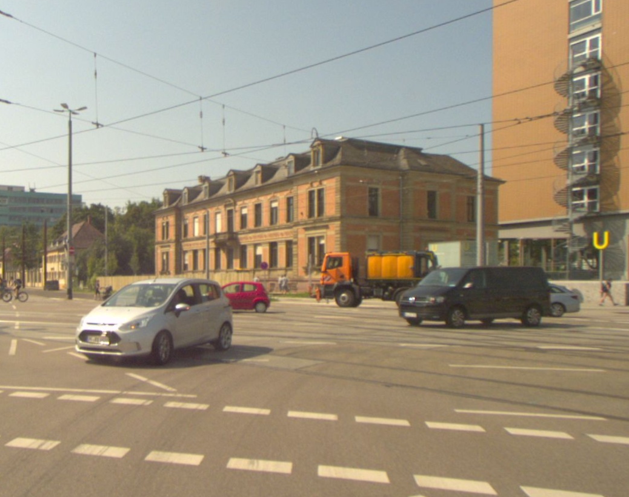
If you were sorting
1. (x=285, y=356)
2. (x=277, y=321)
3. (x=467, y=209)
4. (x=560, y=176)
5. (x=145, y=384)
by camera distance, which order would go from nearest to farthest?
(x=145, y=384) → (x=285, y=356) → (x=277, y=321) → (x=467, y=209) → (x=560, y=176)

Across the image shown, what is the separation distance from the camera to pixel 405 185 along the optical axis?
53.2 m

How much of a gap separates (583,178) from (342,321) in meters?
50.2

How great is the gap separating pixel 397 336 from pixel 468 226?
43.3m

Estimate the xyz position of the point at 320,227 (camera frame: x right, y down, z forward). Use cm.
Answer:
(-15, -176, 5050)

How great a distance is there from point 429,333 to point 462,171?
4345 cm

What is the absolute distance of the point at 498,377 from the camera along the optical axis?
409 inches

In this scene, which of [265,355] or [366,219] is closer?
[265,355]

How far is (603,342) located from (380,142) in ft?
133

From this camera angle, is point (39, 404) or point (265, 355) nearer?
point (39, 404)

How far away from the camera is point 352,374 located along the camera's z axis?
33.1ft

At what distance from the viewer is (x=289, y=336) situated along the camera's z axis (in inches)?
633

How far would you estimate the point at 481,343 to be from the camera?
51.6 ft

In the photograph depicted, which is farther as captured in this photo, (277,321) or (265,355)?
(277,321)

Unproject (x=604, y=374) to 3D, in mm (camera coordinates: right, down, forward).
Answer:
(4622, 2220, 11383)

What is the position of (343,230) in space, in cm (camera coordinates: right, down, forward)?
(170, -145, 4866)

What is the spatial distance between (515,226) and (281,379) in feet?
212

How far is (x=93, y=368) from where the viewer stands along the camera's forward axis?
30.7 feet

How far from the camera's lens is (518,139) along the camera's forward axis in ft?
230

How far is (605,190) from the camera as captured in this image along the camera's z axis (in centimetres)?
6384

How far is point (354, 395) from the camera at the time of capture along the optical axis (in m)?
8.36

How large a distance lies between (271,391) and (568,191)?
6062 cm

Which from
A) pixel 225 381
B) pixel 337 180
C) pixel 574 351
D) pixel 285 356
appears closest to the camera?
pixel 225 381
